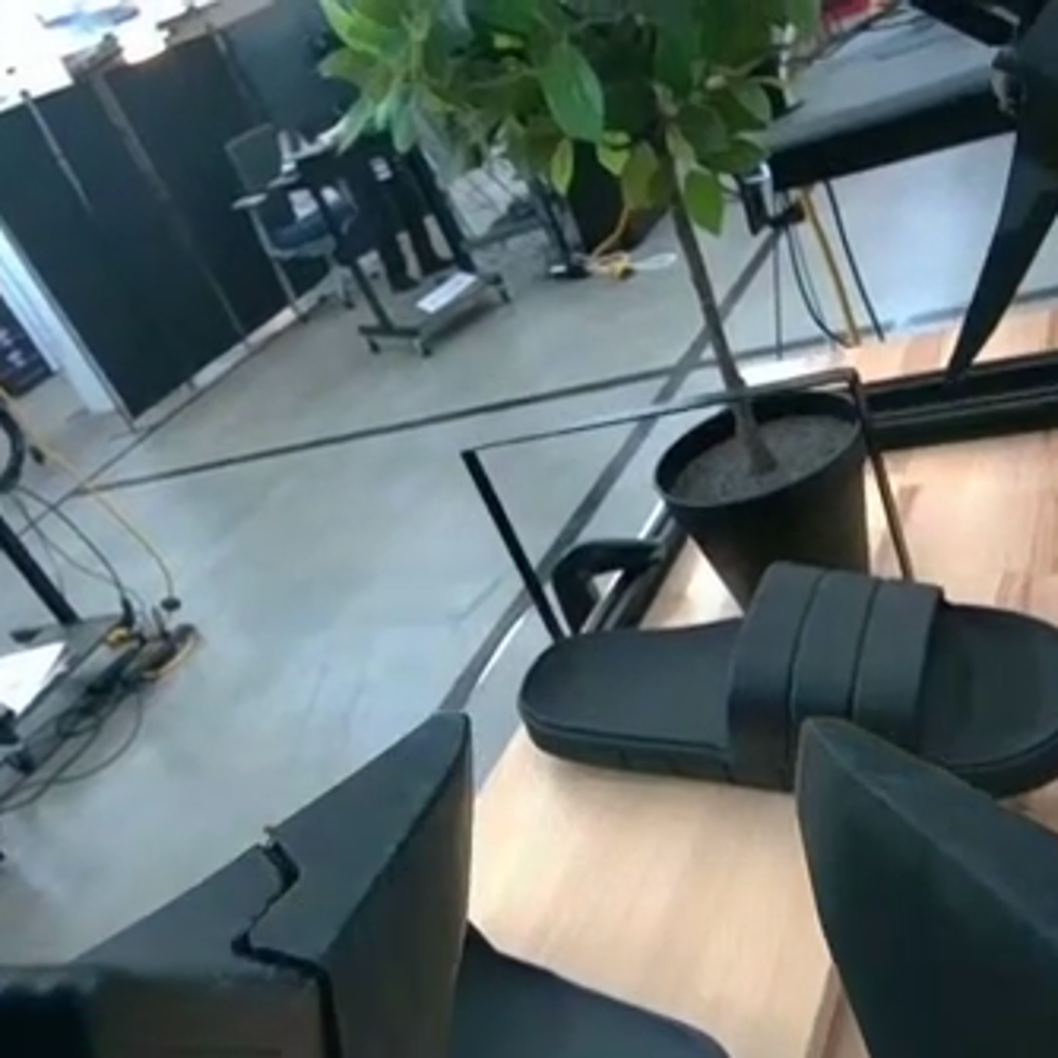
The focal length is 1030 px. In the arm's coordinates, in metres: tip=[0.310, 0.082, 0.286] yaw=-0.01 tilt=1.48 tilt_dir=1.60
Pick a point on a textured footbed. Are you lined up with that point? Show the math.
Textured footbed: pixel (622, 692)
Spot straight below the gripper: below the picture
Gap right in the picture ≈ -0.046 m
Gap up in the picture ≈ 0.318 m
Picture right, in the arm's axes = (cos(yaw), sin(yaw)) = (cos(-0.01), sin(-0.01)) = (1.000, -0.010)
Picture up, in the arm's axes = (-sin(yaw), cos(yaw)) = (0.010, 1.000)
Move = gap right × picture right + gap up × picture up = -0.046 × (1.000, -0.010) + 0.318 × (0.010, 1.000) = (-0.043, 0.318) m
Target = tip + move = (0.310, 0.082) + (-0.043, 0.318) = (0.267, 0.400) m
Length of the move = √((-0.043)² + 0.318²) = 0.321 m
Lined up (within 0.02 m)? 0.321 ≥ 0.02, so no
